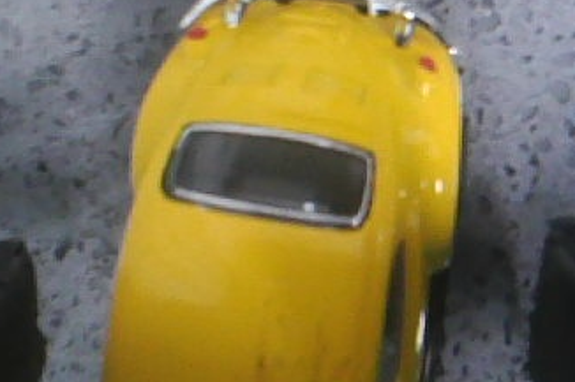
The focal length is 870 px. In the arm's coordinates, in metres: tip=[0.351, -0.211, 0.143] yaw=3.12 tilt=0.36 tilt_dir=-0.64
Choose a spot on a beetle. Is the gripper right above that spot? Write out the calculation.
Beetle: at (277, 307)
Where the gripper would land: (275, 342)
Offset right in the image: about 0.006 m
Offset up in the image: about 0.013 m
Image right, in the arm's axes = (cos(yaw), sin(yaw)) = (cos(3.12), sin(3.12)) = (-1.000, 0.022)
Image up, in the arm's axes = (-sin(yaw), cos(yaw)) = (-0.022, -1.000)
Move = offset right * image right + offset up * image up = 0.006 * (-1.000, 0.022) + 0.013 * (-0.022, -1.000) = (-0.006, -0.013) m
New position = tip + move = (0.351, -0.211) + (-0.006, -0.013) = (0.345, -0.224) m
Length of the move = sqrt((-0.006)^2 + (-0.013)^2) = 0.014 m
Lined up (within 0.02 m)? 0.014 < 0.02, so yes
